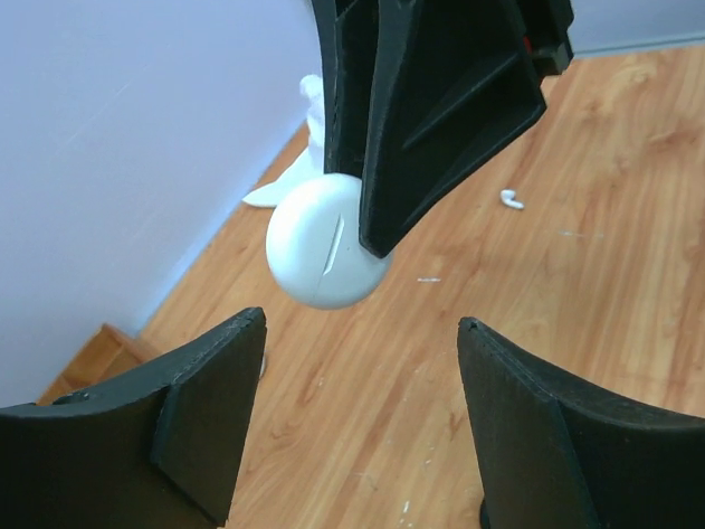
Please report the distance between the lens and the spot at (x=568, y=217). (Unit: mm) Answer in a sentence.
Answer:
I'd estimate 435 mm.
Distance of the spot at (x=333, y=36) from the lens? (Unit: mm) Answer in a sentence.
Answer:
The depth is 156 mm.
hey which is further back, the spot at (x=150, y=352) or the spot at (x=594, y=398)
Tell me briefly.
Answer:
Looks like the spot at (x=150, y=352).
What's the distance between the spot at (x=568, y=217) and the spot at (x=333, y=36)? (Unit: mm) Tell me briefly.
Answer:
Somewhere around 360 mm.
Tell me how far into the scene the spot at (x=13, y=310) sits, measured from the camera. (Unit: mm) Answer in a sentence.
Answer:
The depth is 566 mm.
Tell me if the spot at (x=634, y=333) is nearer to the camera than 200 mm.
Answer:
no
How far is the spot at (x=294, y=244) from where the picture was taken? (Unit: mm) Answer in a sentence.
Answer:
It's about 142 mm away.
